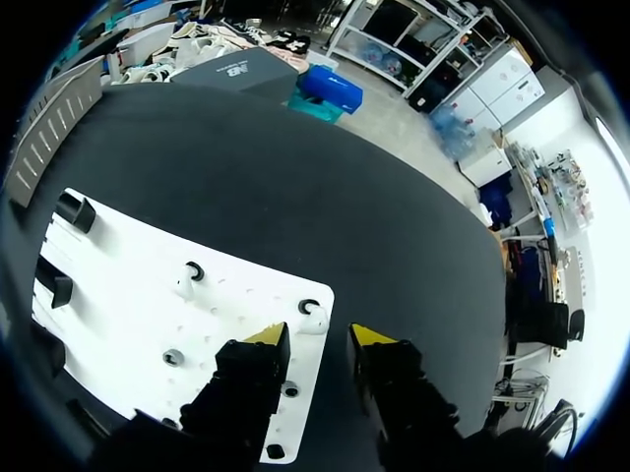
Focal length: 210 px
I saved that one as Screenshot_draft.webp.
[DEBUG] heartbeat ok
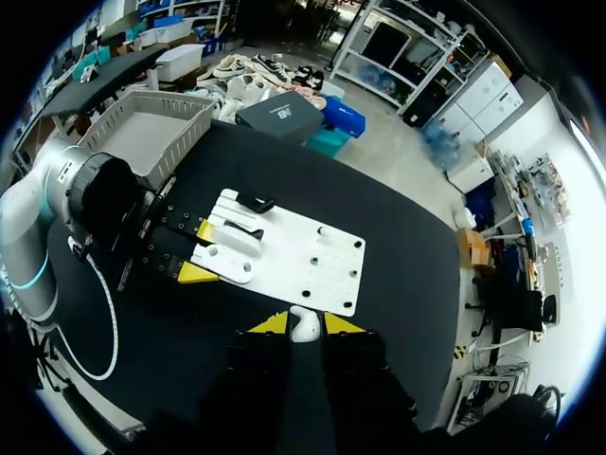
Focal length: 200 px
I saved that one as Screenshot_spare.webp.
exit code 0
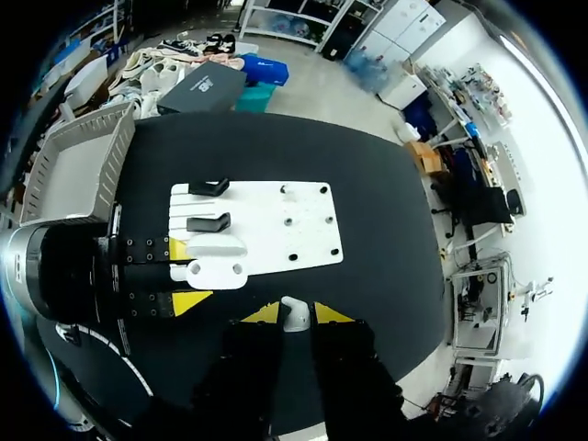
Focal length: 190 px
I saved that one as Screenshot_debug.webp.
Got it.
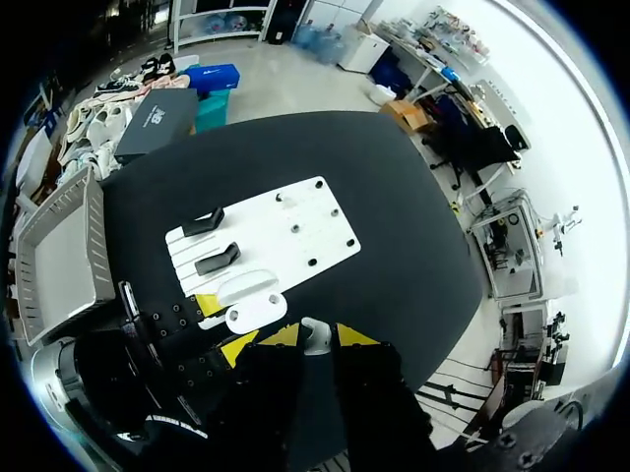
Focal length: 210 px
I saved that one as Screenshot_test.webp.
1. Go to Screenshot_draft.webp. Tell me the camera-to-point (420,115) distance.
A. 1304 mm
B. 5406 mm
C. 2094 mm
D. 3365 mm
C. 2094 mm
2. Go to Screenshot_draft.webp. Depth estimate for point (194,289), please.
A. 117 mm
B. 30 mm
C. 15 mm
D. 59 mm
A. 117 mm
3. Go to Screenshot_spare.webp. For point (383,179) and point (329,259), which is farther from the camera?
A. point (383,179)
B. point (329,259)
A. point (383,179)
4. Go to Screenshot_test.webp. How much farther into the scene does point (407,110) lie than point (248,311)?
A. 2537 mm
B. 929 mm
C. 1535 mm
C. 1535 mm
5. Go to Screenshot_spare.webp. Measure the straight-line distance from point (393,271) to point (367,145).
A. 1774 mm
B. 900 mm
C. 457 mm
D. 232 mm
A. 1774 mm
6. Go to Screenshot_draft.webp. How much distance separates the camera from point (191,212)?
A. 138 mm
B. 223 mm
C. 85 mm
A. 138 mm
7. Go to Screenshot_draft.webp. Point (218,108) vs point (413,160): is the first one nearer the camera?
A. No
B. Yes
B. Yes
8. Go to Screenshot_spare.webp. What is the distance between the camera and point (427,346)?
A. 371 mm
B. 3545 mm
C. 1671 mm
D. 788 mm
A. 371 mm
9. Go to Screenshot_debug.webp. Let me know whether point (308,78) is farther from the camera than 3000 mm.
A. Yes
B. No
B. No
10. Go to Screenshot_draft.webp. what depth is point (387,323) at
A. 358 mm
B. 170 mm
B. 170 mm
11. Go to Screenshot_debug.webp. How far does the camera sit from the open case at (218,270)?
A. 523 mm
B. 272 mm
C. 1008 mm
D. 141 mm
D. 141 mm
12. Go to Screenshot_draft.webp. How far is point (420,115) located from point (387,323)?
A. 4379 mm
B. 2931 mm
B. 2931 mm
